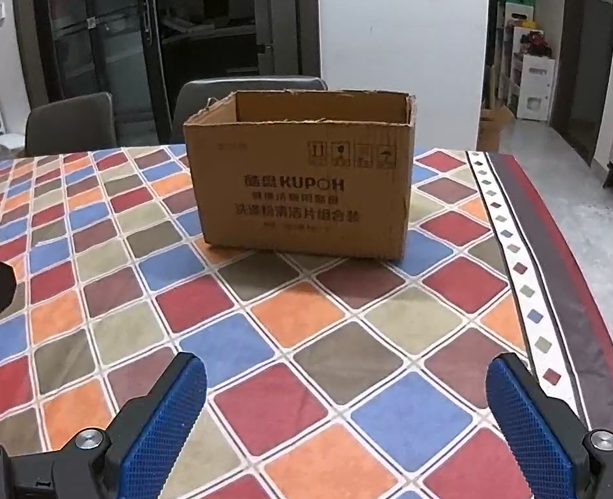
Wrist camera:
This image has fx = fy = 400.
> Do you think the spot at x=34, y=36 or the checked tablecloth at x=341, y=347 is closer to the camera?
Closer: the checked tablecloth at x=341, y=347
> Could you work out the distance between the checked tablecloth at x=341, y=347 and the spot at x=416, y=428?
Looks like 9.9 cm.
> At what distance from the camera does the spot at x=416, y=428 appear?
I'd estimate 26.3 cm.
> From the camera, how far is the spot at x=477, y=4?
108.6 cm or so.
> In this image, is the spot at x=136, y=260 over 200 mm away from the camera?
Yep
